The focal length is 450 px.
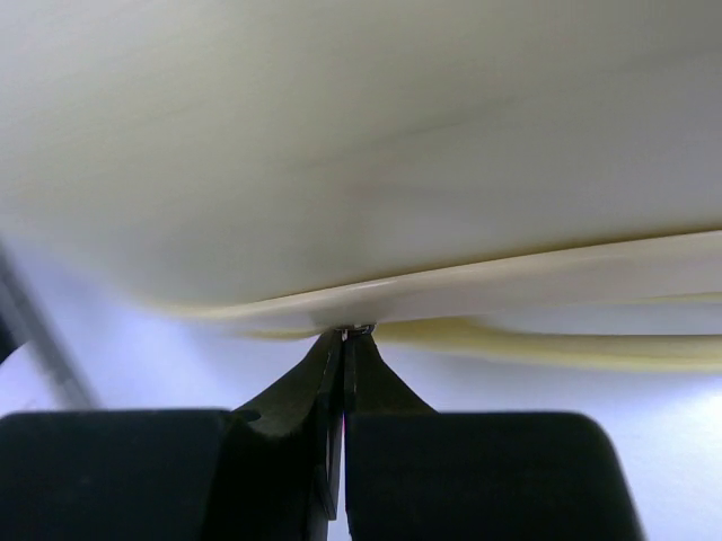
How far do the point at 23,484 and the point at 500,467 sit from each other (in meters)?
0.03

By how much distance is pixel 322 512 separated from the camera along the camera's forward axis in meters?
0.07

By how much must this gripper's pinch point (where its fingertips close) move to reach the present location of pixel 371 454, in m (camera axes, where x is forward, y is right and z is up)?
(-0.117, 0.006, 0.006)

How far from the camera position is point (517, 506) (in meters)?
0.03

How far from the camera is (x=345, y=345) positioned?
120 millimetres

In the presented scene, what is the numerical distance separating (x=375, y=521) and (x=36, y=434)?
26 mm

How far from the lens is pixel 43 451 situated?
32 millimetres

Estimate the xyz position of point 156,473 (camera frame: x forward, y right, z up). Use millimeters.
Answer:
(31, -14, -14)

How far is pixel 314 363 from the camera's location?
0.343 ft

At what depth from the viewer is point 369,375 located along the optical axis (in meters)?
0.10

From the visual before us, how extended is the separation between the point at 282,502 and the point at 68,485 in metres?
0.03

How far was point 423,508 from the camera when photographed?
0.03m

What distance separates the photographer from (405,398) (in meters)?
0.08

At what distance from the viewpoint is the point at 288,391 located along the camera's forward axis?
8.8 centimetres

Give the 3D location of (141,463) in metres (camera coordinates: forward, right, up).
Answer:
(0.031, -0.016, -0.013)

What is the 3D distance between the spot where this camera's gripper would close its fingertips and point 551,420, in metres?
0.12

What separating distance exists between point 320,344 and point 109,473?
0.09m

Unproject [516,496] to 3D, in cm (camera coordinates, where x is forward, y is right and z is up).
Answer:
(3.0, 1.0, -1.5)
